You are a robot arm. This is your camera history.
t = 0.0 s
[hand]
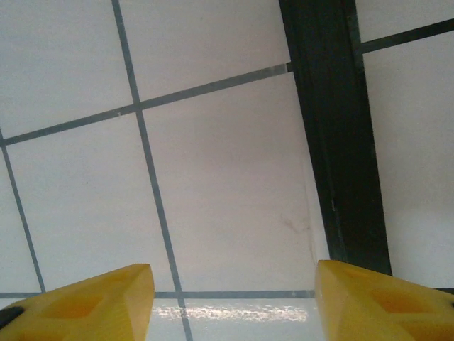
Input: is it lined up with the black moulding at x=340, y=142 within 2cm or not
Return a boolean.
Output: false
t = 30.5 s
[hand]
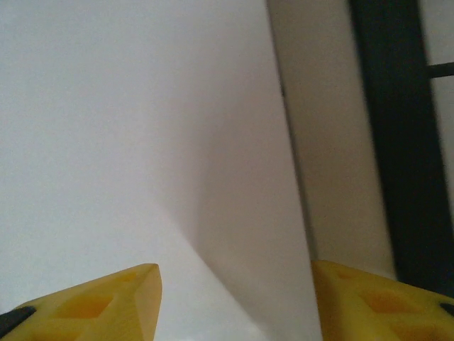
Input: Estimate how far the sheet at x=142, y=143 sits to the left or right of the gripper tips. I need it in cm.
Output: 4.6cm to the left
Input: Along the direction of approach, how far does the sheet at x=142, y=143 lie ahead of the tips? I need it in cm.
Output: 7.1cm
